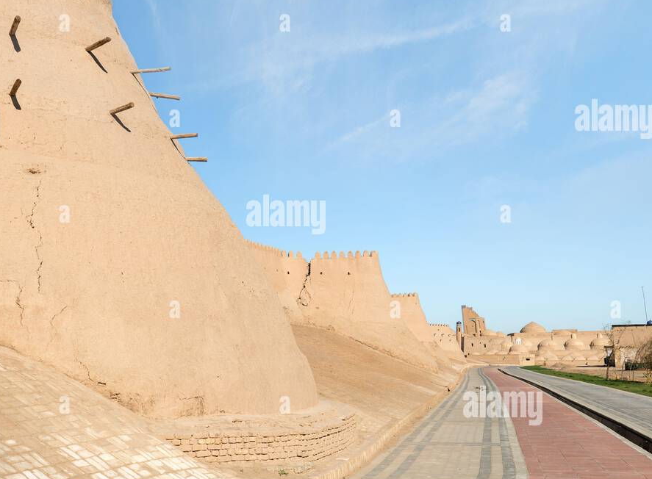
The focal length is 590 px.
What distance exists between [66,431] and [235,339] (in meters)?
3.87

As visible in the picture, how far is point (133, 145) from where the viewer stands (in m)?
10.4

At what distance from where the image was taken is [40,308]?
7696 millimetres

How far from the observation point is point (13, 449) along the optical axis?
5.46m

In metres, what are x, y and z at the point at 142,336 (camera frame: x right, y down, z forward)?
(-2.63, 1.39, 8.30)

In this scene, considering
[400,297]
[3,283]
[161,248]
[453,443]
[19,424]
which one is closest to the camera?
[19,424]

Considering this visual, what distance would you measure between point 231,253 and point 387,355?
76.4 ft

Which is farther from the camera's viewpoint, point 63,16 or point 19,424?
point 63,16

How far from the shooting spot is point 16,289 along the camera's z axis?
25.2ft

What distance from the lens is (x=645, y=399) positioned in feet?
74.1

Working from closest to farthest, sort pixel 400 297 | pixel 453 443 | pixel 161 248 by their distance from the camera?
pixel 161 248 → pixel 453 443 → pixel 400 297

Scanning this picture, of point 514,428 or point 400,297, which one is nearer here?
point 514,428

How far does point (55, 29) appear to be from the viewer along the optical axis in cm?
1070

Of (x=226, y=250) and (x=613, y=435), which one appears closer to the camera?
(x=226, y=250)

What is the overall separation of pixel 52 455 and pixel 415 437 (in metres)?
10.4

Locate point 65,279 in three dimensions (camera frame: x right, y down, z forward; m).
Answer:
(-3.62, 0.56, 8.04)

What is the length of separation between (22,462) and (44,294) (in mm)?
2938

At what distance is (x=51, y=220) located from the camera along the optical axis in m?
8.39

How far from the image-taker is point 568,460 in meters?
10.4

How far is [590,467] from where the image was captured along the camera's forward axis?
9.71 metres

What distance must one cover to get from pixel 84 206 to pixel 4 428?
12.9 feet

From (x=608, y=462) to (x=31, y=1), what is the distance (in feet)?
42.6

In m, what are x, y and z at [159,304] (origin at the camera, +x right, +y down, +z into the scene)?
(-2.52, 0.98, 8.79)
